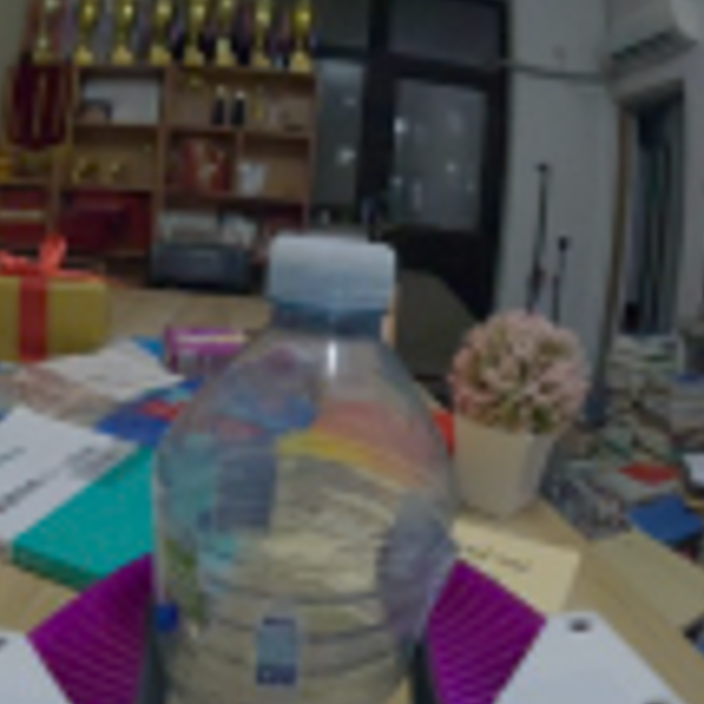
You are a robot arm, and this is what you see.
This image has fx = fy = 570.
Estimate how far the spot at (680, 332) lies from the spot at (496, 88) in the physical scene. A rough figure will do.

2.0 meters

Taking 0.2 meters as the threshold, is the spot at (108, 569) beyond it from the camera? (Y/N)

Y

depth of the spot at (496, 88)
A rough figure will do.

3.4 meters

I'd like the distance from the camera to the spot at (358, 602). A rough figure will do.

0.1 meters

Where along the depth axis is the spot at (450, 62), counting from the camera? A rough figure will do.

3.3 meters

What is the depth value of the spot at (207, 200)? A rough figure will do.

3.1 meters

